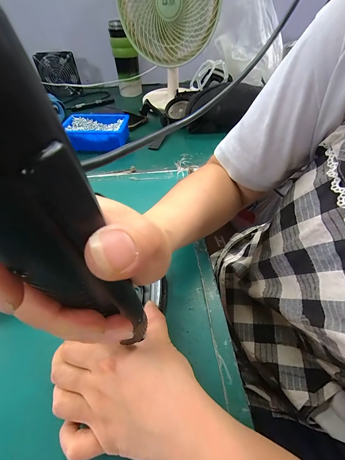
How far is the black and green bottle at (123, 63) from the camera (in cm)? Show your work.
Edge pixels: (118, 19), (133, 97)
Real size ≈ 26.1 cm
Apparent size = √((133 - 118)² + (97 - 19)²) = 79 px
Focal length ≈ 210 px
Distance = focal length · real size / apparent size = 210 · 26.1 / 79 = 69.4 cm
